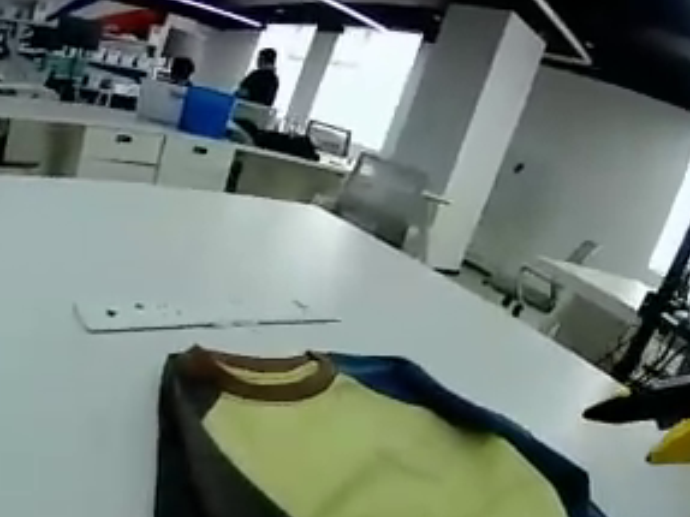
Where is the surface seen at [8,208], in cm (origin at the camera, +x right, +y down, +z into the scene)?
(-48.6, -9.8, 62.0)

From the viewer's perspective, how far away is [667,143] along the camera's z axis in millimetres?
4074

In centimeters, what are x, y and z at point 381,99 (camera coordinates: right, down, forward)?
(38.6, -180.3, 552.4)

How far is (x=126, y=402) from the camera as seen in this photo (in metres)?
0.315

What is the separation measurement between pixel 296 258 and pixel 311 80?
231.81 inches

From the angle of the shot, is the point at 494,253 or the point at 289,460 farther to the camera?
the point at 494,253

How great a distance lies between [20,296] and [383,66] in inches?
223.90

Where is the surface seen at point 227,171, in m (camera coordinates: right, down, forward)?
(-0.597, -0.456, 2.533)

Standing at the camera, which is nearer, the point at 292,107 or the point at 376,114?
the point at 376,114

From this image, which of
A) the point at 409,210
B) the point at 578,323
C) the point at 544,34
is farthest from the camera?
the point at 544,34

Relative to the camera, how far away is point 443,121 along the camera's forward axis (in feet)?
14.114

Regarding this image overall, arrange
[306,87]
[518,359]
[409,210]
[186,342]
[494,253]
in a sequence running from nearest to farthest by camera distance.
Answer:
1. [186,342]
2. [518,359]
3. [409,210]
4. [494,253]
5. [306,87]

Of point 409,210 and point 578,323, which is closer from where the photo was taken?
point 578,323

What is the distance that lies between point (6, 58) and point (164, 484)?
6520mm

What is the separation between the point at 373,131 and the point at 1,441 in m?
5.506

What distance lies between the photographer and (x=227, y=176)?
2.552 metres

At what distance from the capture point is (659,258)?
4.056m

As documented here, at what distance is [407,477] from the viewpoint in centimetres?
32.4

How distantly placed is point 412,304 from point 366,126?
5077 millimetres

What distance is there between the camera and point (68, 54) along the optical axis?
4726mm

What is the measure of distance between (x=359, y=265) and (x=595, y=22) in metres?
4.106

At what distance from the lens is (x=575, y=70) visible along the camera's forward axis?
4668 mm

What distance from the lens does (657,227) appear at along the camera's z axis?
4.091 meters
